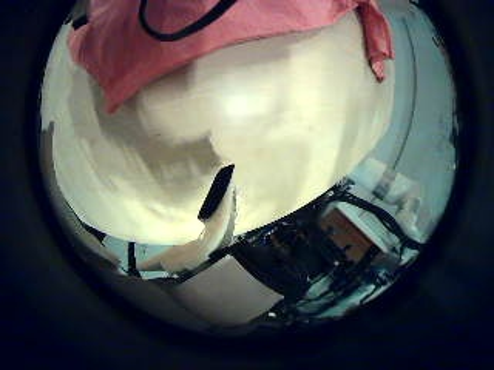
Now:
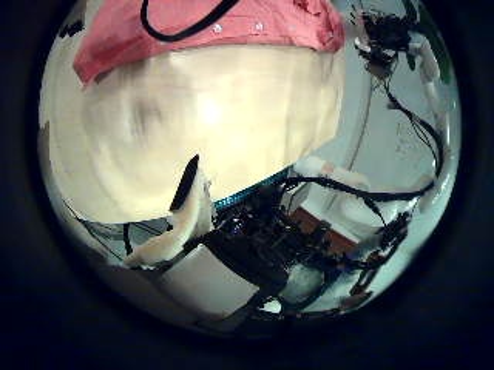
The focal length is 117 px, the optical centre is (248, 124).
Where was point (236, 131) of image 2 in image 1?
[287, 132]
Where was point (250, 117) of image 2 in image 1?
[314, 102]
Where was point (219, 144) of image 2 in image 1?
[250, 161]
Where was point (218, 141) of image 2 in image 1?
[247, 155]
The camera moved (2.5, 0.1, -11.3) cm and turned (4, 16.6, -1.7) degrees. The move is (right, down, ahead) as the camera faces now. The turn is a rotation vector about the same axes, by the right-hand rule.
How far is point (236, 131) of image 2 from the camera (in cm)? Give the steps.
In image 1: (287, 132)
Lens distortion: small
With the camera's turn undone = (287, 132) rotated by (-4, -16.6, 1.7) degrees = (252, 140)
Disparity in x = 252 - 236 = 16 px
Pixels from centre = 252 - 248 = 4 px
Depth = (focal length * move right - pixels from centre * move ahead) / disparity = (117 * 2.5 - 4 * (-11.3)) / 16 = (292.5 - (-45.2)) / 16 = 337.7 / 16 = 21.1 cm
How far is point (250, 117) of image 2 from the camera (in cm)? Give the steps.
In image 1: (314, 102)
Lens distortion: too large to triangulate
Depth: about 22.2 cm
